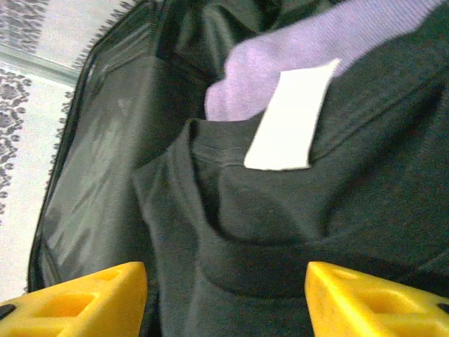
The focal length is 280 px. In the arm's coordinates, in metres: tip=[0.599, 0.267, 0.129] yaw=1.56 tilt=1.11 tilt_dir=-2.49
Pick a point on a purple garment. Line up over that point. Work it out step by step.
Purple garment: pixel (344, 33)
Spot straight below the gripper: (274, 274)
Offset right in the image: about 0.037 m
Offset up in the image: about 0.102 m
Image right, in the arm's axes = (cos(yaw), sin(yaw)) = (cos(1.56), sin(1.56)) = (0.011, 1.000)
Image up, in the arm's axes = (-sin(yaw), cos(yaw)) = (-1.000, 0.011)
Move = offset right * image right + offset up * image up = 0.037 * (0.011, 1.000) + 0.102 * (-1.000, 0.011) = (-0.102, 0.038) m
Goal = tip + move = (0.599, 0.267) + (-0.102, 0.038) = (0.497, 0.305) m
Distance to move = sqrt((-0.102)^2 + 0.038^2) = 0.109 m
Lined up before the move (within 0.02 m)? 0.109 >= 0.02, so no
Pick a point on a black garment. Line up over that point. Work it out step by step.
Black garment: pixel (237, 231)
Spot straight below the gripper: (274, 274)
Offset right in the image: about -0.015 m
Offset up in the image: about 0.018 m
Image right, in the arm's axes = (cos(yaw), sin(yaw)) = (cos(1.56), sin(1.56)) = (0.011, 1.000)
Image up, in the arm's axes = (-sin(yaw), cos(yaw)) = (-1.000, 0.011)
Move = offset right * image right + offset up * image up = -0.015 * (0.011, 1.000) + 0.018 * (-1.000, 0.011) = (-0.018, -0.015) m
Goal = tip + move = (0.599, 0.267) + (-0.018, -0.015) = (0.581, 0.252) m
Distance to move = sqrt((-0.018)^2 + (-0.015)^2) = 0.023 m
Lined up before the move (within 0.02 m)? 0.023 >= 0.02, so no
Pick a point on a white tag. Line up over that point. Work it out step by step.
White tag: pixel (279, 147)
Spot straight below the gripper: (274, 274)
Offset right in the image: about 0.010 m
Offset up in the image: about 0.049 m
Image right, in the arm's axes = (cos(yaw), sin(yaw)) = (cos(1.56), sin(1.56)) = (0.011, 1.000)
Image up, in the arm's axes = (-sin(yaw), cos(yaw)) = (-1.000, 0.011)
Move = offset right * image right + offset up * image up = 0.010 * (0.011, 1.000) + 0.049 * (-1.000, 0.011) = (-0.049, 0.011) m
Goal = tip + move = (0.599, 0.267) + (-0.049, 0.011) = (0.550, 0.278) m
Distance to move = sqrt((-0.049)^2 + 0.011^2) = 0.050 m
Lined up before the move (within 0.02 m)? 0.050 >= 0.02, so no
